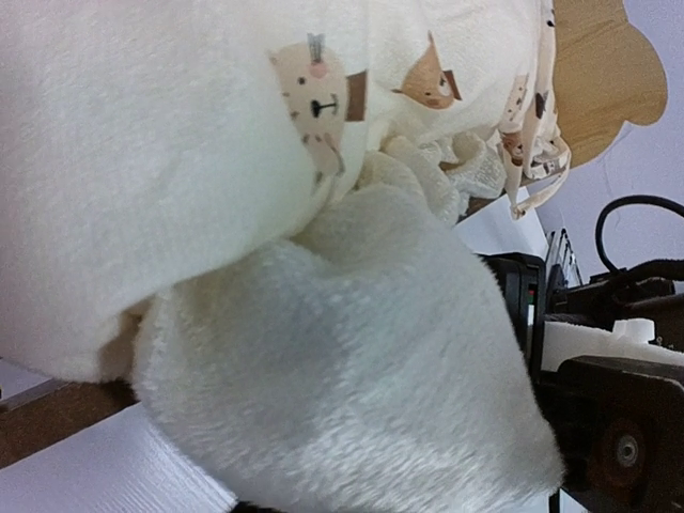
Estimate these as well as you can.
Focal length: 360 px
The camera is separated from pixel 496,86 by 12.5cm.
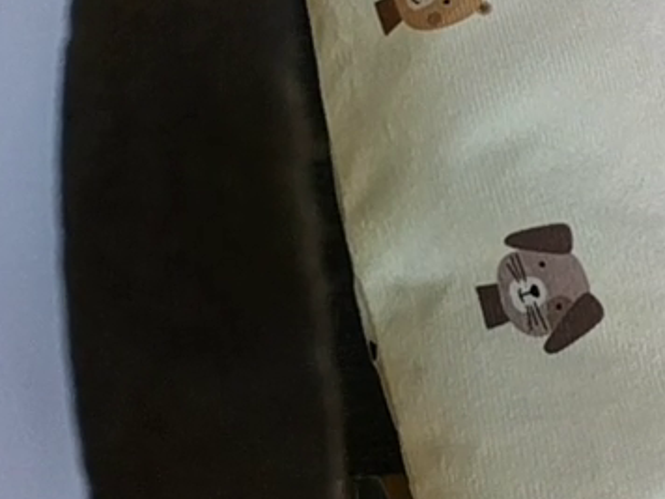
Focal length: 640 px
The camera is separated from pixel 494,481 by 13.1cm.
